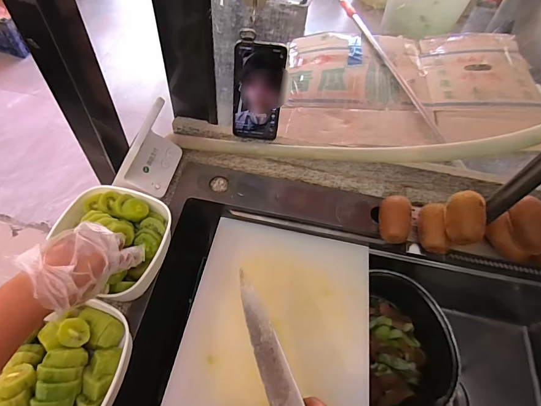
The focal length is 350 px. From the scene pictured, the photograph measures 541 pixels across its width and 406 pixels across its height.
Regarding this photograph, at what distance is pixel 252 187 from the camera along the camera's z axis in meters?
0.614

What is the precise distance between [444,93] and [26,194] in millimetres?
1666

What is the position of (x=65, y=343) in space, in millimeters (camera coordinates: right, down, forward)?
(-249, 170, 406)

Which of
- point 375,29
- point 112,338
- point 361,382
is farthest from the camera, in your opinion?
point 375,29

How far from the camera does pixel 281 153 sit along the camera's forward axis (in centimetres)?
55.6

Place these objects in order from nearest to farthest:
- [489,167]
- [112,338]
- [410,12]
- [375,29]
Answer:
1. [112,338]
2. [489,167]
3. [410,12]
4. [375,29]

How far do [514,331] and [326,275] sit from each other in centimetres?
46.4

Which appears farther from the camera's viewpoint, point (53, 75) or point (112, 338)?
point (53, 75)

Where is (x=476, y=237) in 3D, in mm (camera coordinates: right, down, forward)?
(281, 48, 510)

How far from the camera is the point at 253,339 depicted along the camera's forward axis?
440 mm

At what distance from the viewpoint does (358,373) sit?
48.6 cm

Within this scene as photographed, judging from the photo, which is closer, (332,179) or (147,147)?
(147,147)

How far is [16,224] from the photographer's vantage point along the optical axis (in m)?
1.405

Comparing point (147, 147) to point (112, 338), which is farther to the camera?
point (147, 147)

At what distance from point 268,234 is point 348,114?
23.22 inches

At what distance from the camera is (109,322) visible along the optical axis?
43.9cm

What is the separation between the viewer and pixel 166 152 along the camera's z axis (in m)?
0.603

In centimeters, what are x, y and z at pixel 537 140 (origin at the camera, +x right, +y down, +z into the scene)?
(31.2, -7.4, 44.2)

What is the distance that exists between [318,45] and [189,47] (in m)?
0.782

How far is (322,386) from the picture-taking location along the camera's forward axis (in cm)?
46.7

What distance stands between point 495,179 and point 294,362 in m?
0.427

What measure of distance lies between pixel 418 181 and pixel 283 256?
0.883 feet

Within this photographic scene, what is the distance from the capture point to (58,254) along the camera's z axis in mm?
372
